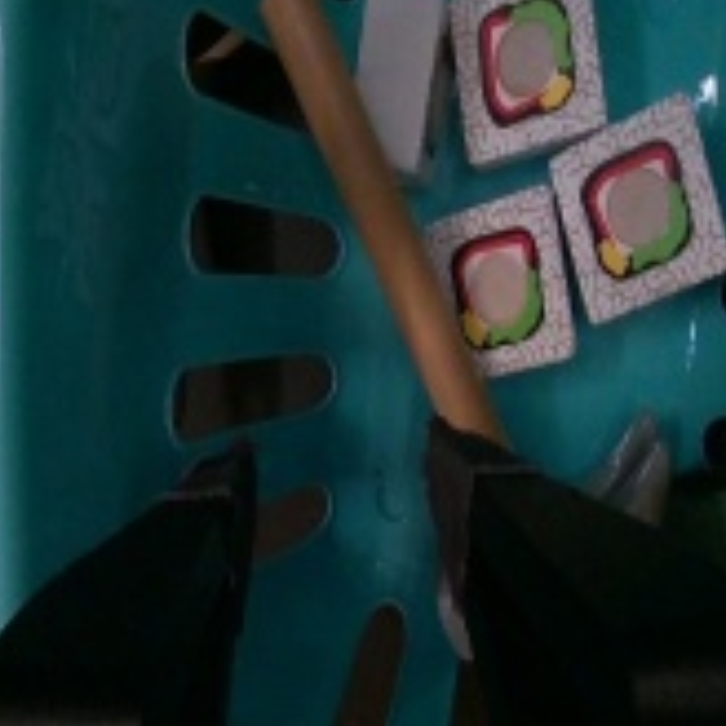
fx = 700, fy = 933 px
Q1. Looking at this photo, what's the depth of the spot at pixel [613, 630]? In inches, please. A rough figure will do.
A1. 3 in

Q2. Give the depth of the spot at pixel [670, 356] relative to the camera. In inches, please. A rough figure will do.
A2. 8 in

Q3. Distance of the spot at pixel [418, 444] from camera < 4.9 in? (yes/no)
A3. no

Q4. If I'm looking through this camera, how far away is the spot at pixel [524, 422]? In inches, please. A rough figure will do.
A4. 8 in

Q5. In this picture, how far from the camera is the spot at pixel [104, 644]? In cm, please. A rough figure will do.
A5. 7 cm

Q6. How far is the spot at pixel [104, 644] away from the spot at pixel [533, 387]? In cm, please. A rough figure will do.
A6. 16 cm

